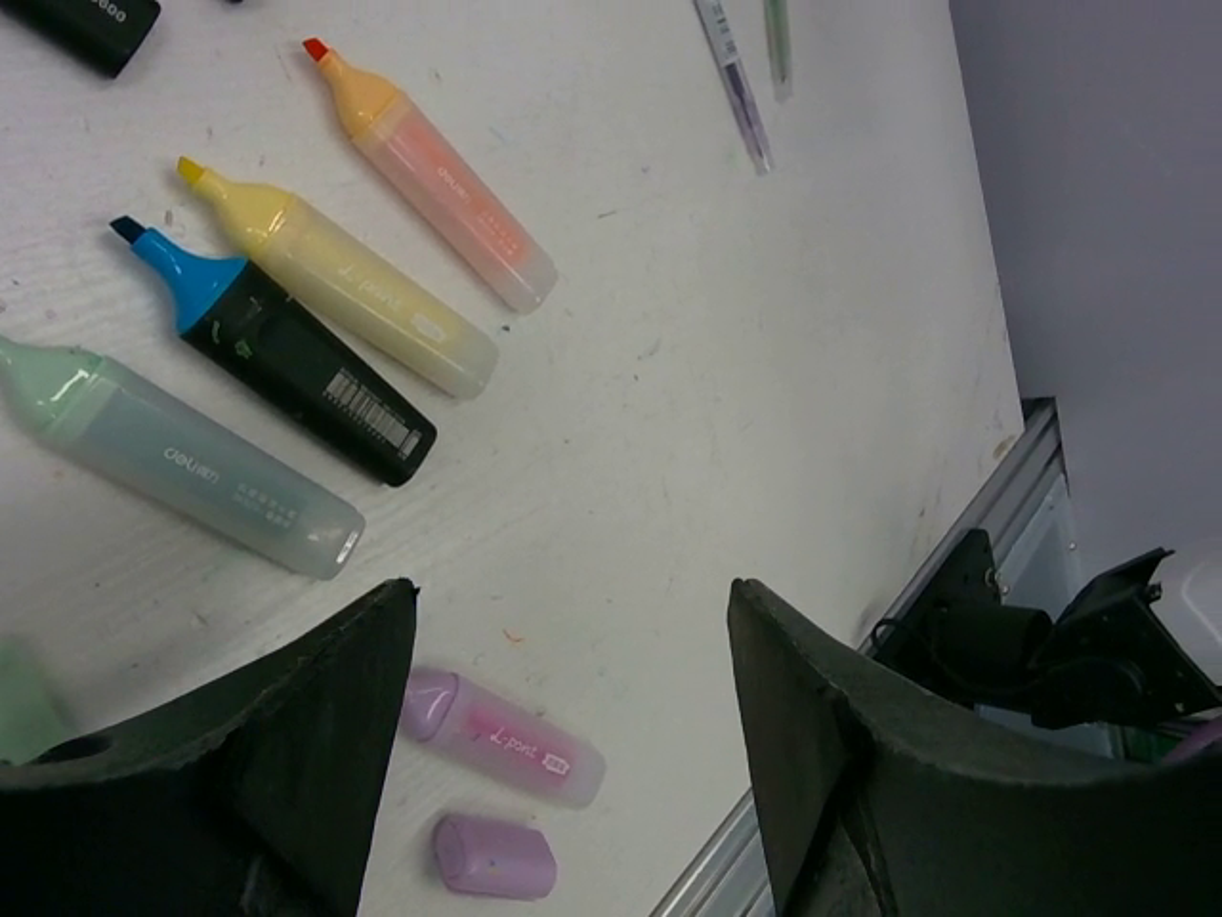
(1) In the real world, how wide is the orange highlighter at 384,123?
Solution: Approx. 2.2 cm.
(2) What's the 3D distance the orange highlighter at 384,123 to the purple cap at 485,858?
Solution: Approx. 23.0 cm.
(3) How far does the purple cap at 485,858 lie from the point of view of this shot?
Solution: Approx. 23.6 cm.
